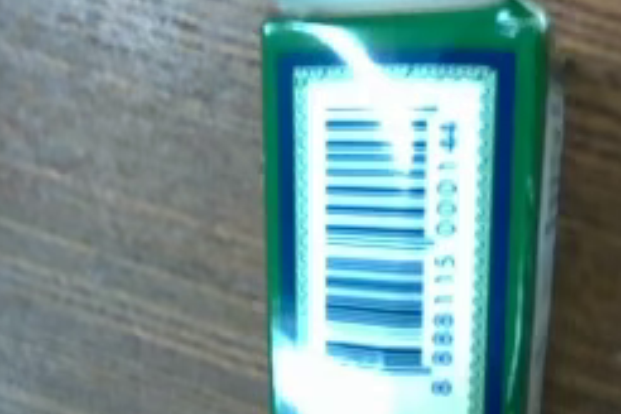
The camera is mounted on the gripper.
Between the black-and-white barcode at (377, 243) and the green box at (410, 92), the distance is 1.3 centimetres.
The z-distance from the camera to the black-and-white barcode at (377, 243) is 7.2 centimetres.
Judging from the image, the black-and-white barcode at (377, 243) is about 2.3 centimetres long.
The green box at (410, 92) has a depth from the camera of 6.9 centimetres.
